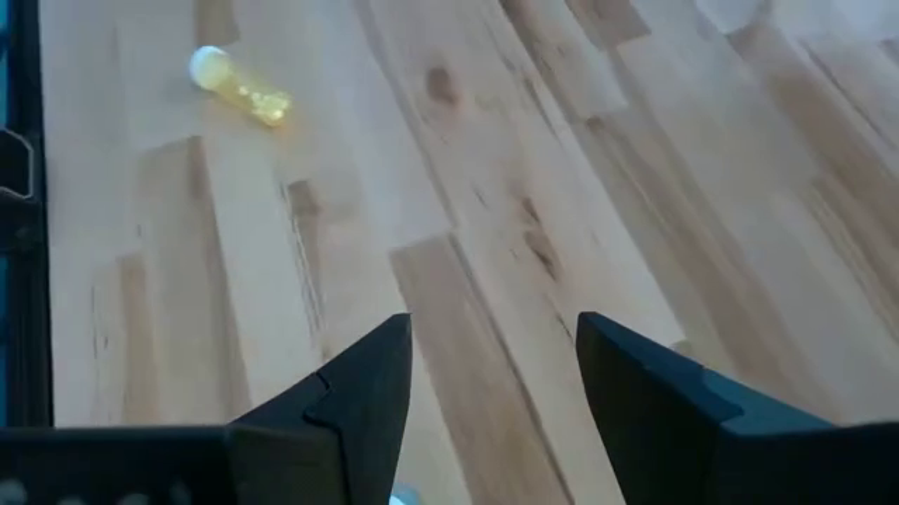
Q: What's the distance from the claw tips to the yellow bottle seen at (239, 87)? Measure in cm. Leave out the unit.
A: 27.8
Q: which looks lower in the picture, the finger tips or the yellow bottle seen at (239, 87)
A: the finger tips
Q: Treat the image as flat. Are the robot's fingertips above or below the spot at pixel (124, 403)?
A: above
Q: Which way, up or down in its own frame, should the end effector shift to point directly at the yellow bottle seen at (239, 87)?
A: up
